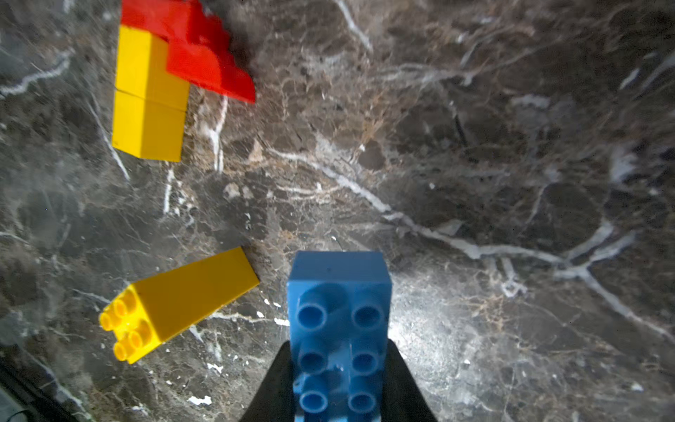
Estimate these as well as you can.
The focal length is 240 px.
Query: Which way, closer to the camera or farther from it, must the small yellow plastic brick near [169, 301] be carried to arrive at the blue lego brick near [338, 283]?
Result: closer
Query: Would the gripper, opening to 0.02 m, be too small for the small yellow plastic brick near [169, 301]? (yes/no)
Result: yes
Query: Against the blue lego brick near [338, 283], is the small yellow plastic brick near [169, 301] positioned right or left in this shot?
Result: left
